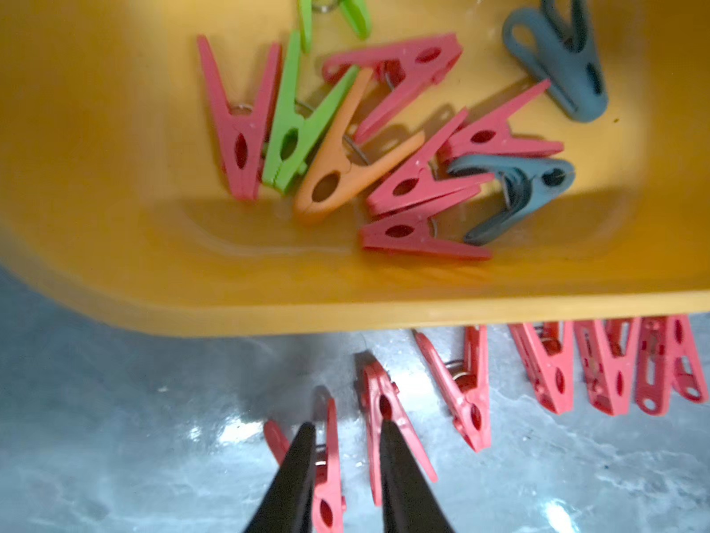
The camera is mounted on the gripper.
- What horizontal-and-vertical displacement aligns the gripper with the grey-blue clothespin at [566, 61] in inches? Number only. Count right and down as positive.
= (3.5, -4.1)
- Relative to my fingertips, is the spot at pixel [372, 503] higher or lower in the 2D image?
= lower
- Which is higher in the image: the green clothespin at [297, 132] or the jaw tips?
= the green clothespin at [297, 132]
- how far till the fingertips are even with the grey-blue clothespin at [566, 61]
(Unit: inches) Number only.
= 3.4
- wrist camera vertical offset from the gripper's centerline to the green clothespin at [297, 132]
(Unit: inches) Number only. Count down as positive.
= -3.1
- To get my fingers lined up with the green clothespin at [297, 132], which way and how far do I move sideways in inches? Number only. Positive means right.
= -0.8
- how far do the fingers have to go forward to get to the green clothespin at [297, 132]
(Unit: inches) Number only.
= 2.4
